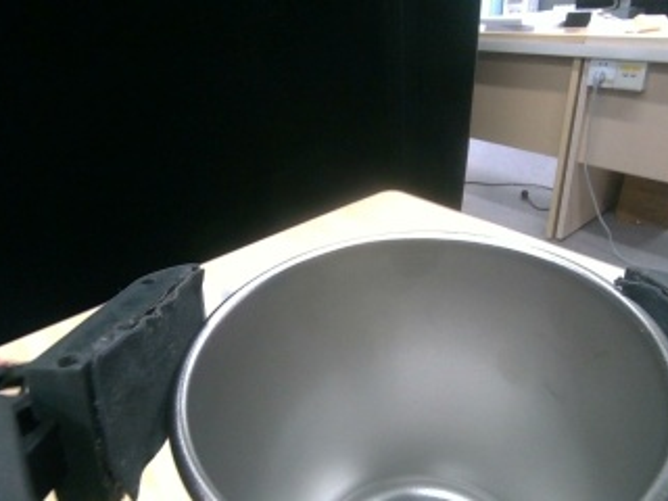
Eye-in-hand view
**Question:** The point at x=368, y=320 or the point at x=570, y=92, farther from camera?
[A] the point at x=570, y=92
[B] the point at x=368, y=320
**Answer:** A

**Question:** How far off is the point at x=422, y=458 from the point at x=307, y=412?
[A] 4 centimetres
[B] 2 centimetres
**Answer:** A

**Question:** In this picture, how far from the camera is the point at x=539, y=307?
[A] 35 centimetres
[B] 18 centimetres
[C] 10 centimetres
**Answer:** C

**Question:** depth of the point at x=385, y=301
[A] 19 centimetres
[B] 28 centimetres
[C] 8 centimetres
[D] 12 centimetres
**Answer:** D

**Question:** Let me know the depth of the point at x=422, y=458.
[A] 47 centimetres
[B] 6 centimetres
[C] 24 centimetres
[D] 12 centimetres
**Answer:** D

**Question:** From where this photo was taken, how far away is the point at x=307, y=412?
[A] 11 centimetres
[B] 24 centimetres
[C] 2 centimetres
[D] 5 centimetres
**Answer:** A

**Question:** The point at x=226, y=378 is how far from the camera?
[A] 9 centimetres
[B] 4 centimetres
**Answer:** A

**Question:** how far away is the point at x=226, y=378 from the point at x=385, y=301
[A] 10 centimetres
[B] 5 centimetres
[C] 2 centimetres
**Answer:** B

